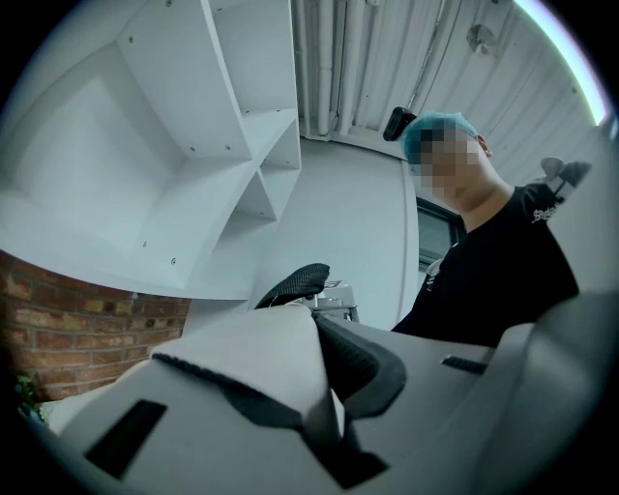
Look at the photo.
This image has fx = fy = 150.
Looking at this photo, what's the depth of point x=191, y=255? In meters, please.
Approx. 0.225 m
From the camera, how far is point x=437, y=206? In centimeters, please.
Approx. 140.3 cm
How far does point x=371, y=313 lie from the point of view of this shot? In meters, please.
Approx. 0.749 m
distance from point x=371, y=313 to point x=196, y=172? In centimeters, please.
Approx. 96.7 cm
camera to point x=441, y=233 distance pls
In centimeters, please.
Approx. 138.9 cm
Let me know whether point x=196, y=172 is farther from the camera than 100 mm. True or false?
True
